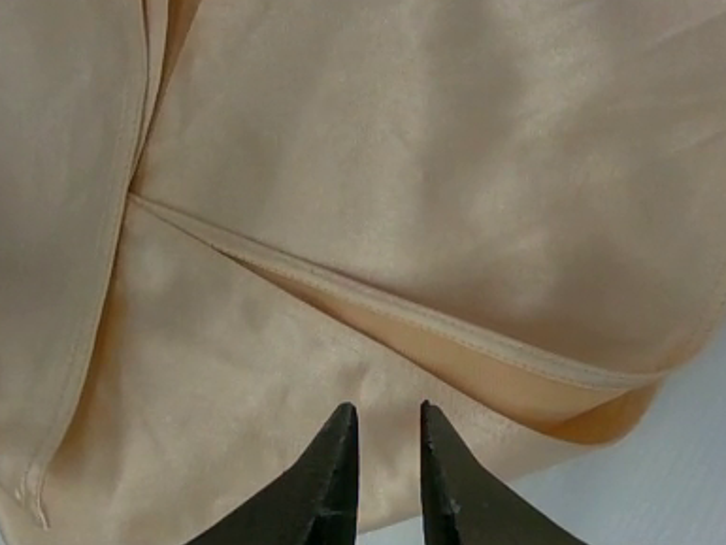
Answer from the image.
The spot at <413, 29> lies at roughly 24 cm from the camera.
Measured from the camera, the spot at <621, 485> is 25 cm away.
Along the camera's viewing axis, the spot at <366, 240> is 25 cm out.
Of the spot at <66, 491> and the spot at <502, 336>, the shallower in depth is the spot at <502, 336>.
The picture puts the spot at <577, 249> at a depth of 24 cm.
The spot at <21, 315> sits 28 cm from the camera.
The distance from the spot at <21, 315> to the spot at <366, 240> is 14 cm.
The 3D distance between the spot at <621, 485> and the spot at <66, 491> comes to 21 cm.
